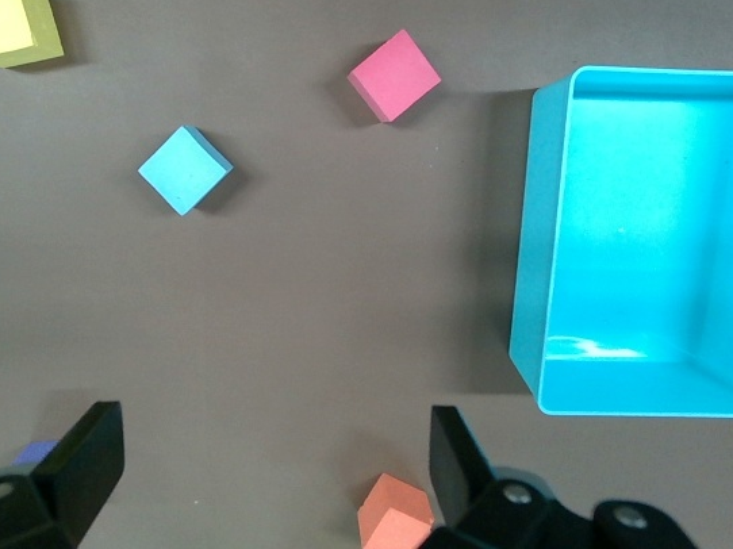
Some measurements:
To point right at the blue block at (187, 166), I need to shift 11cm left and 8cm up.
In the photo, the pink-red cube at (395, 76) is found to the right of the gripper.
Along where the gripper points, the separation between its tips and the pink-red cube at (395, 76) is 33cm.
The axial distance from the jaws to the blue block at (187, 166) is 34cm.
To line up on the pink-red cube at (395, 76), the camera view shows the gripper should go up.
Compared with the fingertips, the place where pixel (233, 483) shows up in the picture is lower.
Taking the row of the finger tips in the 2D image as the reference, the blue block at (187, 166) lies above it.
